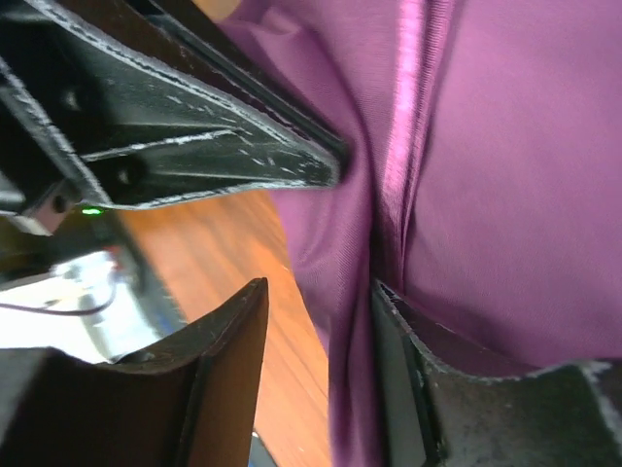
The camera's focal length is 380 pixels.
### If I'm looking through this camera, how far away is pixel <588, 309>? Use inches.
3.9 in

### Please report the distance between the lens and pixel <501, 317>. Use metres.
0.117 m

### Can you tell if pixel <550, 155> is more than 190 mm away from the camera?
Nope

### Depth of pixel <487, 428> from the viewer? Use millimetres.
52 mm

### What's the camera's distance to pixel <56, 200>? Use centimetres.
12.5 cm

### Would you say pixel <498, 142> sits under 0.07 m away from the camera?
Nope

